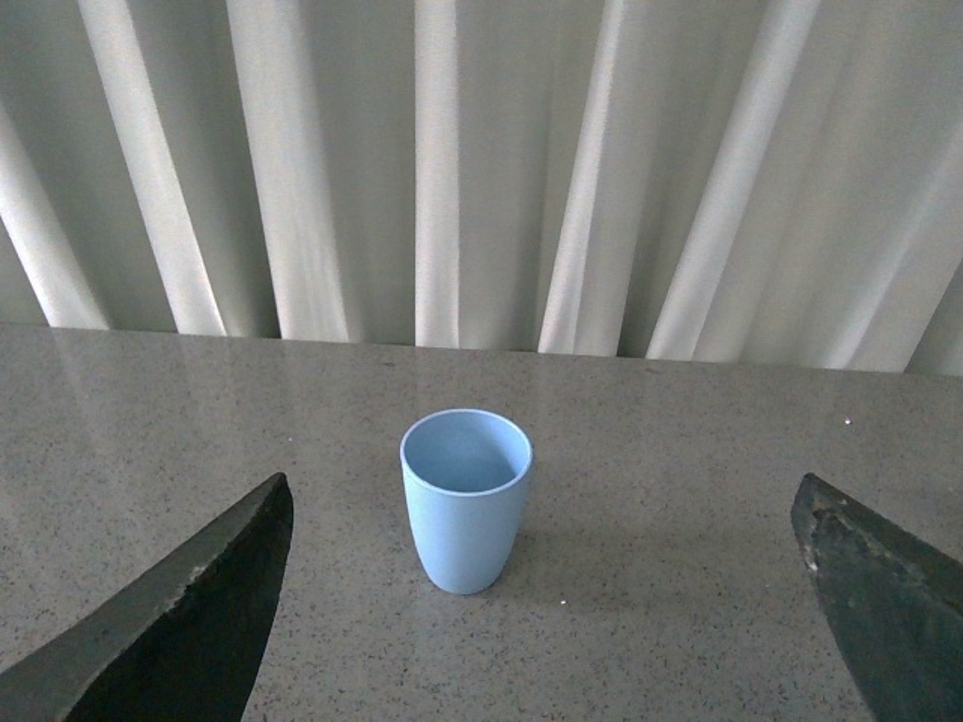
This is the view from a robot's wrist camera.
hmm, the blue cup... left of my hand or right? left
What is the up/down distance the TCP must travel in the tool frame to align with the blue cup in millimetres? 154 millimeters down
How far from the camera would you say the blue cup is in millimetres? 327 millimeters
